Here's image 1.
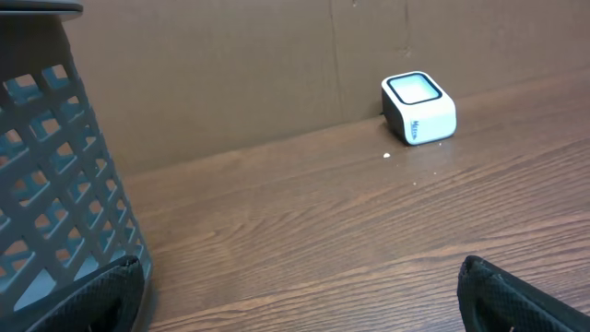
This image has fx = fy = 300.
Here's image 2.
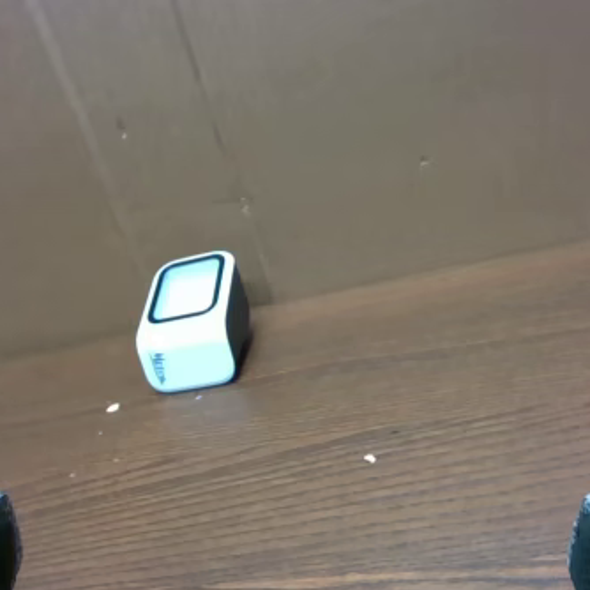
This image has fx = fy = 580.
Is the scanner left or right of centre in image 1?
Right.
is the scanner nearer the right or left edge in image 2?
Left.
